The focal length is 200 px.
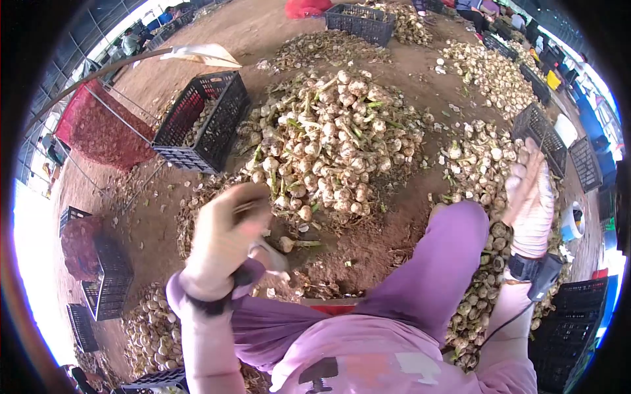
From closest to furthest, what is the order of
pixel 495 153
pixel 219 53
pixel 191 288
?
pixel 191 288 → pixel 495 153 → pixel 219 53

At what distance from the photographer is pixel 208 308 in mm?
183

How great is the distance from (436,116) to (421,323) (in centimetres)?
96.1

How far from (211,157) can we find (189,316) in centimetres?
67.1

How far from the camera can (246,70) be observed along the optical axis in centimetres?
98.0

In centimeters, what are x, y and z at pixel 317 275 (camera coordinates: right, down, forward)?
(-1.7, 24.3, 67.1)

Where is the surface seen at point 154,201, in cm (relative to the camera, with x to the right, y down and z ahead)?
(-82.1, -1.9, 73.8)

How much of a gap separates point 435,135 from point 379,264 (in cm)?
66.1

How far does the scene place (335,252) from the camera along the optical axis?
2.273ft

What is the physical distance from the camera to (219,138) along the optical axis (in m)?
0.730

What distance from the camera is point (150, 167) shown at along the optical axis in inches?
31.22

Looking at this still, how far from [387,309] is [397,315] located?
2.5 cm

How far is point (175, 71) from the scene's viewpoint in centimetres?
108.6

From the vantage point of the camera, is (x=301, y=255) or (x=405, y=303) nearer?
(x=405, y=303)

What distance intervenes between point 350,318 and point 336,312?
0.142m

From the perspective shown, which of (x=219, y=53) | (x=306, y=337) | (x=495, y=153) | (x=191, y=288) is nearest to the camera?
(x=191, y=288)

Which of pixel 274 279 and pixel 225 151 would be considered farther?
pixel 225 151

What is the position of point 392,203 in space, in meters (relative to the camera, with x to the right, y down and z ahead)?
(0.263, -0.008, 0.726)

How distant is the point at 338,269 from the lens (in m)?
0.671

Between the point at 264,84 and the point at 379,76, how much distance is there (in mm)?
632

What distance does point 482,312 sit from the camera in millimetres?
496

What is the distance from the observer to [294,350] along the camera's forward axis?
0.956ft
